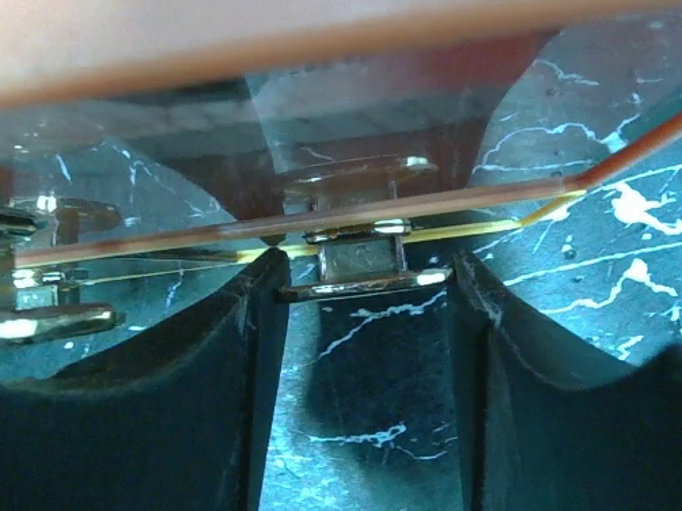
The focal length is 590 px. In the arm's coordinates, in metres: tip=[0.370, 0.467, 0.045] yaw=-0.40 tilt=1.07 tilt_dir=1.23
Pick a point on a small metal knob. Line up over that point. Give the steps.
Small metal knob: pixel (362, 261)
Going straight down, the gripper lands at: (366, 261)
Offset right in the image ≈ 0.000 m
Offset up in the image ≈ -0.001 m
Image right, in the arm's axes = (cos(yaw), sin(yaw)) = (cos(-0.40), sin(-0.40)) = (0.921, -0.389)
Image up, in the arm's axes = (-sin(yaw), cos(yaw)) = (0.389, 0.921)
Move = offset right × image right + offset up × image up = 0.000 × (0.921, -0.389) + (-0.001) × (0.389, 0.921) = (0.000, -0.001) m
Target = tip + move = (0.370, 0.467) + (0.000, -0.001) = (0.370, 0.466) m
Length of the move = √(0.000² + (-0.001)²) = 0.001 m
Lined up already (within 0.02 m)? 0.001 < 0.02, so yes
